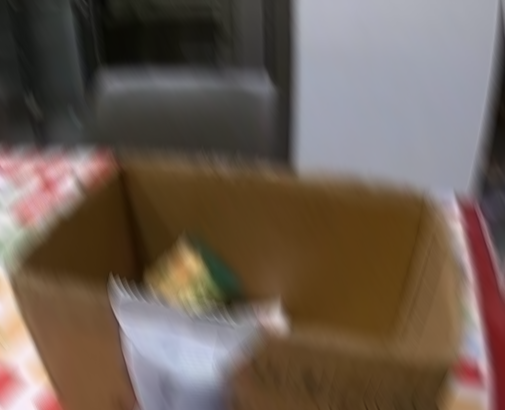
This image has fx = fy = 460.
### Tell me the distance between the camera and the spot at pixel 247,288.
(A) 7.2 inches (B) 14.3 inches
B

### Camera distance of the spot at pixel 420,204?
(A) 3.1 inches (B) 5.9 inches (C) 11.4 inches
C

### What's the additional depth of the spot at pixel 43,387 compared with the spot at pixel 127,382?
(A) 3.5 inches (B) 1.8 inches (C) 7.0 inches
A

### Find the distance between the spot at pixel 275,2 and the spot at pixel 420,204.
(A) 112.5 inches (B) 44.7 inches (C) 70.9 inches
B

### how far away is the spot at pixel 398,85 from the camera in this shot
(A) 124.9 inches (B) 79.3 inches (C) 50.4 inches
C

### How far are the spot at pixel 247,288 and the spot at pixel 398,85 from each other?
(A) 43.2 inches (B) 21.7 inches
A

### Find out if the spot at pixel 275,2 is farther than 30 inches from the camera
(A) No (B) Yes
B

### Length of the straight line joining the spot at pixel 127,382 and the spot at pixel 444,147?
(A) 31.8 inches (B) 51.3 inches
B

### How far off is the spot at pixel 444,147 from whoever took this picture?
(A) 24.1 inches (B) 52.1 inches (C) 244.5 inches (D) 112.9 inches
B

